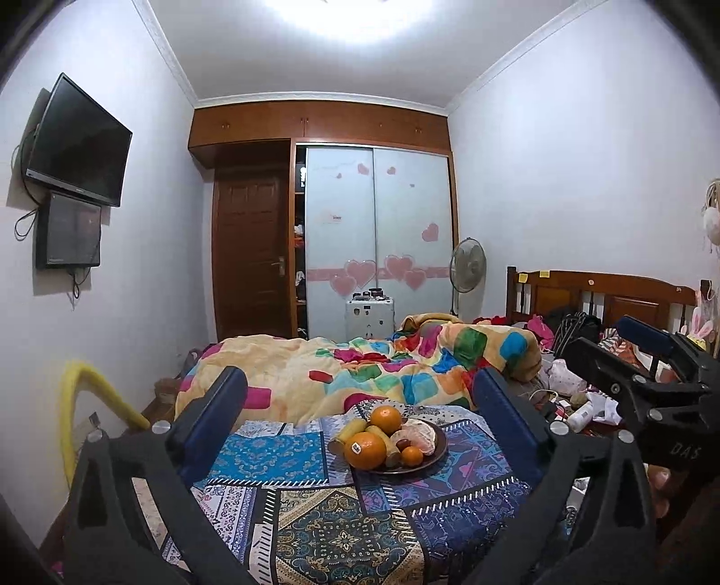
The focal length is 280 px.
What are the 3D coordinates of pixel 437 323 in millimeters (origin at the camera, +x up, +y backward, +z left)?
(-154, -1225, -347)

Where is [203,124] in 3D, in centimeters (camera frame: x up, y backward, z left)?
(157.1, -196.7, 149.7)

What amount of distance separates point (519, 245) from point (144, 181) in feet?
8.68

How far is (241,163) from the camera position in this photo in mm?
2574

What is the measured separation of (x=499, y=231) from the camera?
193.7 cm

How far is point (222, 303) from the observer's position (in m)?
2.76

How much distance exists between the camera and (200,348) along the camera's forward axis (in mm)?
2417

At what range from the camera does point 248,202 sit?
2.73 meters

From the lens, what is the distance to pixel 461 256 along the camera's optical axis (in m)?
2.02

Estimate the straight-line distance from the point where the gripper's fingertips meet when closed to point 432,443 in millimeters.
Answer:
382

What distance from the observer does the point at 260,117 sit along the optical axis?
6.819 feet

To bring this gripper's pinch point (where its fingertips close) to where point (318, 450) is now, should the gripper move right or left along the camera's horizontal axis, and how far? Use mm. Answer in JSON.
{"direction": "left", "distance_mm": 83}

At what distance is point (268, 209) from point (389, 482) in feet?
9.43

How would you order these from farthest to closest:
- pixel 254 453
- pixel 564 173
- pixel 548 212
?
pixel 548 212
pixel 564 173
pixel 254 453

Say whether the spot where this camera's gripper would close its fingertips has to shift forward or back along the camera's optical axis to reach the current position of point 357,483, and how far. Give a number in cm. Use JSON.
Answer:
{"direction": "forward", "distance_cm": 23.7}

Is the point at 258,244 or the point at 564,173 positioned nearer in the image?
the point at 564,173

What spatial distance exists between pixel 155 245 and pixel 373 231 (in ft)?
5.95

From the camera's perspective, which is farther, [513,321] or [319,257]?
[319,257]

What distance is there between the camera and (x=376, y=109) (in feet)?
7.51

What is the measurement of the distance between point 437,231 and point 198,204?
246.0 centimetres

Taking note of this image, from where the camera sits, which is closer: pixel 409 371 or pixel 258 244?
pixel 409 371

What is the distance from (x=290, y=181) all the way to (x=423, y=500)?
2395 mm

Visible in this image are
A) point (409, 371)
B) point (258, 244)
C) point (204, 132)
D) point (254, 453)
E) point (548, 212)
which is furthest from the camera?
point (258, 244)

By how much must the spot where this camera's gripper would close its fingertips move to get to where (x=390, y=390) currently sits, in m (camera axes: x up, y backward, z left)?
(-0.275, -0.684, -0.092)

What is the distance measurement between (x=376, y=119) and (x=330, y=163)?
0.65 meters

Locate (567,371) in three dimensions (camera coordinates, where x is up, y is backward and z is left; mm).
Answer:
(-330, -861, -841)

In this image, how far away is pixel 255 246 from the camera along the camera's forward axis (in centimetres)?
277.9
